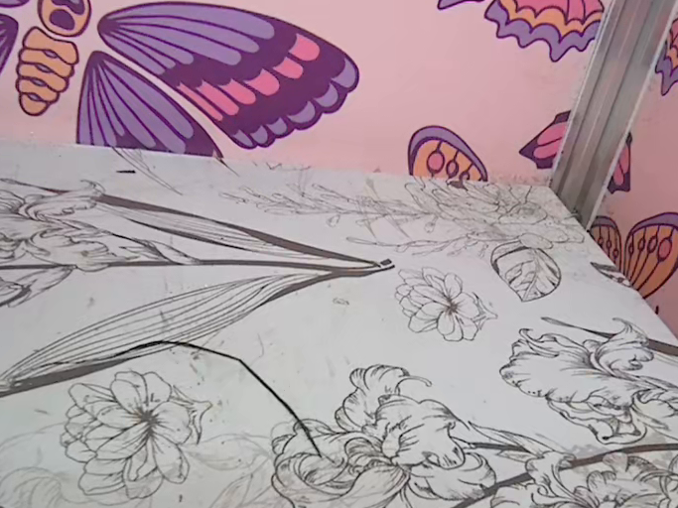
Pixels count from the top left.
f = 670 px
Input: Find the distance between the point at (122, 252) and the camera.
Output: 362 millimetres
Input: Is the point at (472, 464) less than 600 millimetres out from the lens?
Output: Yep
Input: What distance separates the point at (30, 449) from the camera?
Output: 246 millimetres
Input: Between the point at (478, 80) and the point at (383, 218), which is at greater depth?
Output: The point at (478, 80)
